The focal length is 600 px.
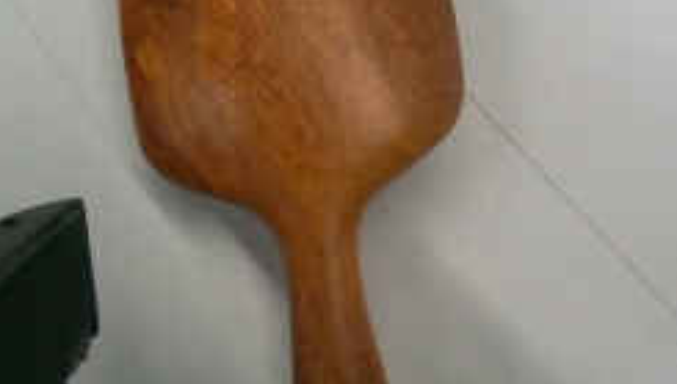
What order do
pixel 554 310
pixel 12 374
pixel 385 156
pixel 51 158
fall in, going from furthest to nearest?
pixel 51 158
pixel 554 310
pixel 385 156
pixel 12 374

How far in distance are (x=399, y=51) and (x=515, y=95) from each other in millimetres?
54

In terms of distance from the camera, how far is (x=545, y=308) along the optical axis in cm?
16.1

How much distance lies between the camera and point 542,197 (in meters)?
0.169

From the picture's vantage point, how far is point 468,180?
0.563 ft

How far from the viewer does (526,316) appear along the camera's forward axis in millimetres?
160

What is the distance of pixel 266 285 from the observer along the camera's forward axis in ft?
0.546

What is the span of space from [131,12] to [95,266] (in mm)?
72

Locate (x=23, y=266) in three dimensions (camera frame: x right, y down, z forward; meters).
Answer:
(-0.039, 0.009, 0.073)

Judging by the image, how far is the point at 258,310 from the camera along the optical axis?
0.539ft

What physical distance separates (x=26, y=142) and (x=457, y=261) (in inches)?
5.26

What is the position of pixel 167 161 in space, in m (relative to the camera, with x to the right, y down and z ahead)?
(-0.041, -0.007, 0.144)

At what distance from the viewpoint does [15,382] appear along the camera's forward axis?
7.1 centimetres

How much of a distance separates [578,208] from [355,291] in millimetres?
72

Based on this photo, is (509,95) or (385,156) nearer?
(385,156)

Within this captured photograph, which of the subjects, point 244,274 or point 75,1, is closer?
point 244,274

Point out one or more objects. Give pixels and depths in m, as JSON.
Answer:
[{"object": "wooden hairbrush", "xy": [302, 67], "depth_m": 0.139}]

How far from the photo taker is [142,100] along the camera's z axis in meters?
0.145
